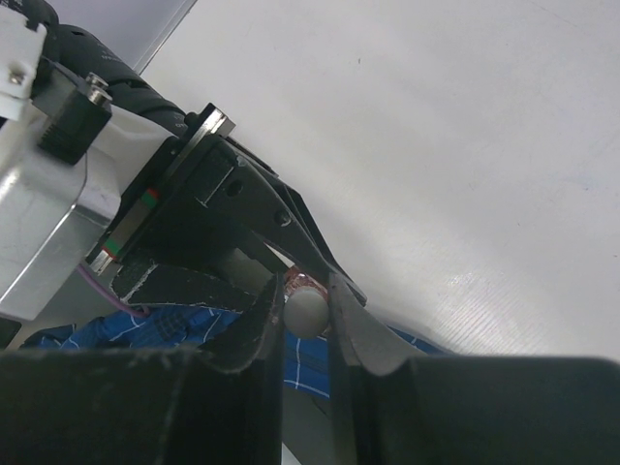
Q: Can you tell how far the grey cap at (305, 312) is from the camera?
A: 124 millimetres
B: 57 millimetres
A: A
Q: Is the surface at (345, 94) farther from the camera than the surface at (506, 260), or is it the other way around?
A: the surface at (506, 260)
B: the surface at (345, 94)
A: B
Q: distance from the grey cap at (305, 312) to the surface at (184, 281)?
A: 111 millimetres
B: 60 millimetres
A: B
Q: Which lies at a shorter distance from the camera: the surface at (68, 419) or the surface at (184, 281)?
A: the surface at (68, 419)
B: the surface at (184, 281)
A: A
Q: Determine whether the surface at (497, 182) is located at a distance greater than 750 millimetres from the camera.
A: Yes
B: No
A: B
Q: Which is closer to where the photo was taken from, the surface at (304, 431) or the surface at (68, 381)?
A: the surface at (68, 381)
B: the surface at (304, 431)
A: A
